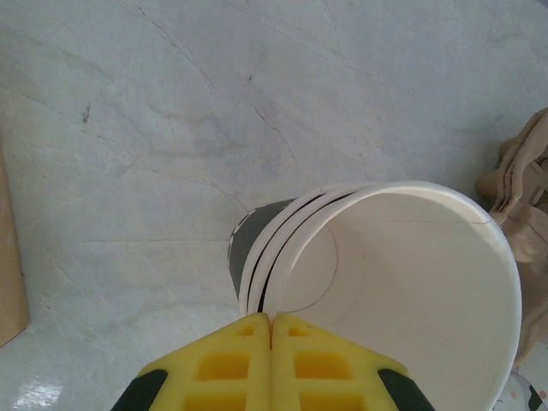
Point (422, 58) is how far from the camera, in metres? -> 0.282 m
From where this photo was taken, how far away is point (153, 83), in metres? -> 0.227 m
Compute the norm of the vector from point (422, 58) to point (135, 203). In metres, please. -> 0.258 m
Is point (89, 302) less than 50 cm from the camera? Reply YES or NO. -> YES
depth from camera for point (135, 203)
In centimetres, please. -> 22.7 cm
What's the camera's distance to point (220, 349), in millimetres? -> 71 mm
